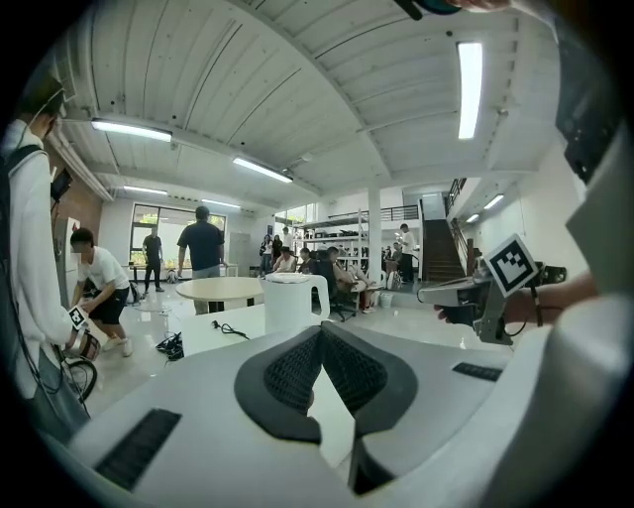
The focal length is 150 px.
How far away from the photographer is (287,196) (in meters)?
4.256

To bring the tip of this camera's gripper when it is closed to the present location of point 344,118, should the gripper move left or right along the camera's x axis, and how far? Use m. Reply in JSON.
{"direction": "right", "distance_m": 0.328}

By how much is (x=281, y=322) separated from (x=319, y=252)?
196.8cm

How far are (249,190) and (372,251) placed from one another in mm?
3545

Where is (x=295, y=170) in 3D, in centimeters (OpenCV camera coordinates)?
(-47.8, -176.0, 289.8)

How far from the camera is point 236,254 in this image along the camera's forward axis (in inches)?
182.86

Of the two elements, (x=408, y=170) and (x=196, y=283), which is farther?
(x=408, y=170)

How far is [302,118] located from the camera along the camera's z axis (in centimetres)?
155.8

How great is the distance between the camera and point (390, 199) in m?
6.381

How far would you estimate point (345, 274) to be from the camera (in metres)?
2.246

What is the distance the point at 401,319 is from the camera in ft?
7.087

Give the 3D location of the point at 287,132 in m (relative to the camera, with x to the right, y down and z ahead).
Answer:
(-0.445, -1.763, 1.806)

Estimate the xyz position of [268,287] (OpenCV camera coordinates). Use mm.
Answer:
(-131, 89, 380)

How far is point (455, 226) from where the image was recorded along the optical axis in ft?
15.434

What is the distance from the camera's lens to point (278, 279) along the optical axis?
0.385 m

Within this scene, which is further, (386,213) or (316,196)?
(386,213)

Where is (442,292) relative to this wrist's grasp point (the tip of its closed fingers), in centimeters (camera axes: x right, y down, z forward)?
(18.3, 0.6, 7.8)

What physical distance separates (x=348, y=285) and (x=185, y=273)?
5.175 m

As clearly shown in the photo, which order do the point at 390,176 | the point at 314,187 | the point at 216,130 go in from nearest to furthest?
the point at 216,130 < the point at 390,176 < the point at 314,187

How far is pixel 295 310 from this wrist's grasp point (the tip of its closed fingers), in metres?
0.302

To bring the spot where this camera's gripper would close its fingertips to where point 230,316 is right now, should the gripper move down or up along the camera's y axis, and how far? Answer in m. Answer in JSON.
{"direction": "down", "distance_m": 0.255}

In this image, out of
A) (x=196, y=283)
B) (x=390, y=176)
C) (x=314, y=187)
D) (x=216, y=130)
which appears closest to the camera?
(x=196, y=283)

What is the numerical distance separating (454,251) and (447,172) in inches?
142.46

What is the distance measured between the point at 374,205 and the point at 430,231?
417.2 centimetres

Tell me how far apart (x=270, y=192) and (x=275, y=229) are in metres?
1.473

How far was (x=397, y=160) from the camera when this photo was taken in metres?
2.310
